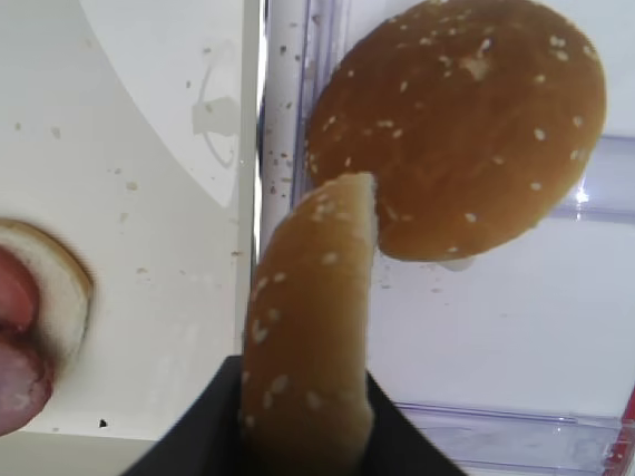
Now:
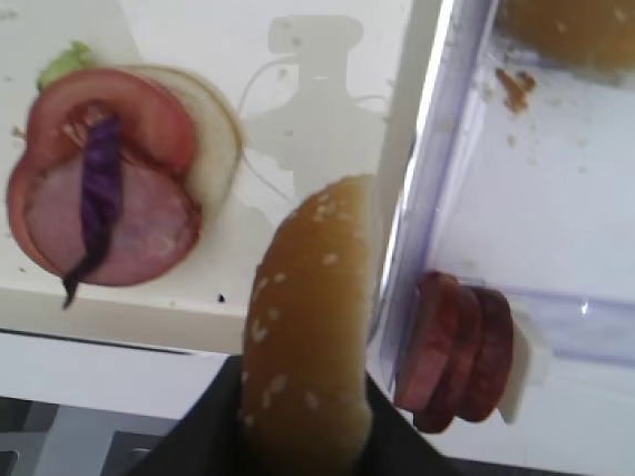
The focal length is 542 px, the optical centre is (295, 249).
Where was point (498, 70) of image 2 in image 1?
hidden
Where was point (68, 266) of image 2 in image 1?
out of view
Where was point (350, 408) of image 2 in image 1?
on the gripper
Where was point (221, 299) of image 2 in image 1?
[103, 424]
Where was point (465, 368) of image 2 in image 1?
out of view
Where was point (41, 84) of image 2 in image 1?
out of view
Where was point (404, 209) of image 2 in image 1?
hidden
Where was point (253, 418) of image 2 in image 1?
on the gripper
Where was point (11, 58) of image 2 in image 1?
out of view
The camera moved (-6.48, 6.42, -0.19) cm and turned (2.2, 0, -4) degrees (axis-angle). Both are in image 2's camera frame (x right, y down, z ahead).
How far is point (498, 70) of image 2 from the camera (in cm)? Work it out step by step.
In image 1: hidden, so can't triangulate
Depth by eye ≈ 22.7 cm
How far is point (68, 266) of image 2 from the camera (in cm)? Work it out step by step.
In image 1: out of view, so can't triangulate
Depth by eye ≈ 22.5 cm
